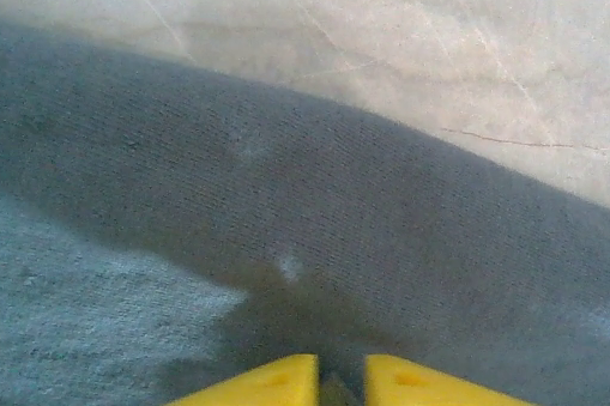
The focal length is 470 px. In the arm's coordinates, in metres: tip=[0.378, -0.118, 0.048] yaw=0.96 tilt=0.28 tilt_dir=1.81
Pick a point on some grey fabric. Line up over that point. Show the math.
Grey fabric: at (320, 212)
Spot straight below the gripper: (335, 361)
Error right in the picture: about -0.004 m
Error up in the picture: about 0.034 m
Picture right, in the arm's axes = (cos(yaw), sin(yaw)) = (cos(0.96), sin(0.96)) = (0.574, 0.819)
Picture up, in the arm's axes = (-sin(yaw), cos(yaw)) = (-0.819, 0.574)
Move = error right * picture right + error up * picture up = -0.004 * (0.574, 0.819) + 0.034 * (-0.819, 0.574) = (-0.030, 0.016) m
New position = tip + move = (0.378, -0.118) + (-0.030, 0.016) = (0.348, -0.102) m
Length of the move = sqrt((-0.030)^2 + 0.016^2) = 0.034 m
Already lined up (within 0.02 m)? 0.034 >= 0.02, so no
